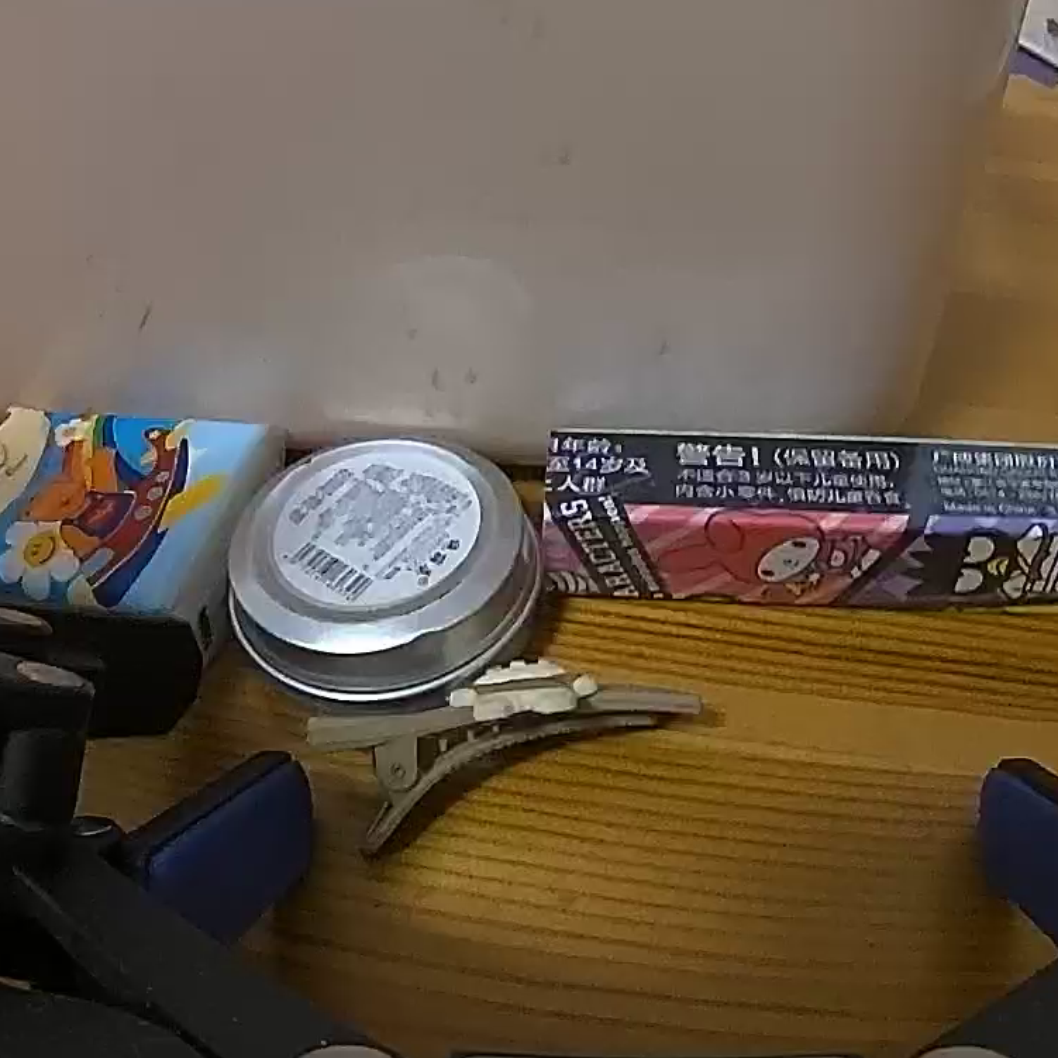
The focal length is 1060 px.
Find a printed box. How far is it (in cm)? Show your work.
Location: (861, 543)
Endpoints: (858, 609), (863, 437)
Size in pixels = √((863 − 858)² + (609 − 437)²) = 172 px
Real size ≈ 3.0 cm
Depth = focal length × real size ÷ size in pixels = 1060 × 3.0 ÷ 172 = 18.5 cm
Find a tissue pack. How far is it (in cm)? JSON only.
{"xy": [95, 527], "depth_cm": 16.3}
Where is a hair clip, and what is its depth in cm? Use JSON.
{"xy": [502, 733], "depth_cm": 15.2}
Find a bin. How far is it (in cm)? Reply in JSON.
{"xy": [388, 127], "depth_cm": 14.0}
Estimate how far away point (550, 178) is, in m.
0.15
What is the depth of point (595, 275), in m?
0.16
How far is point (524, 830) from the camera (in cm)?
15.2
